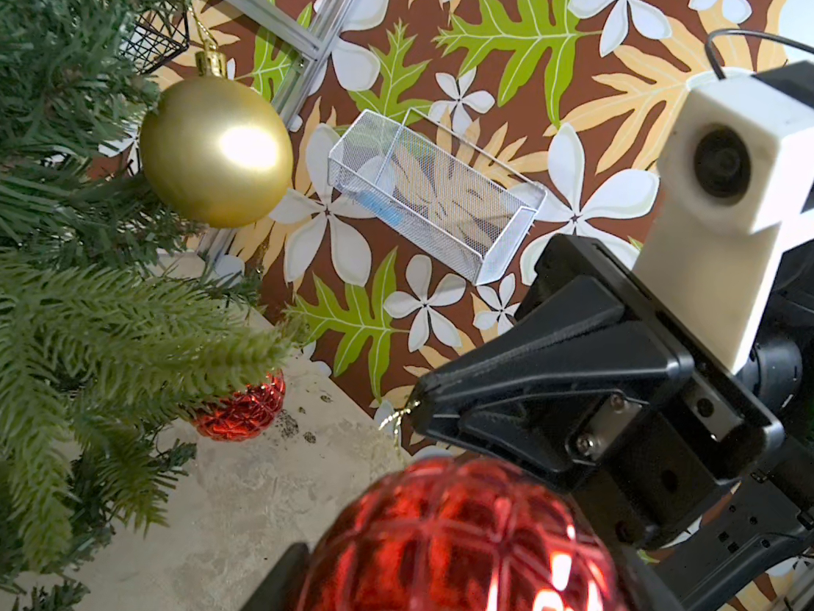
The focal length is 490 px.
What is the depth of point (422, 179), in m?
0.793
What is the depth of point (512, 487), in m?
0.076
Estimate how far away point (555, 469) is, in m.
0.177
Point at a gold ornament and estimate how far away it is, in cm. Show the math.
Location: (215, 145)
Edge pixels: (148, 179), (256, 92)
Size in pixels = sqrt((256 - 148)**2 + (179 - 92)**2) = 139 px
Real size ~ 5.2 cm
Distance from the camera = focal length * real size / size in pixels = 490 * 5.2 / 139 = 18.3 cm
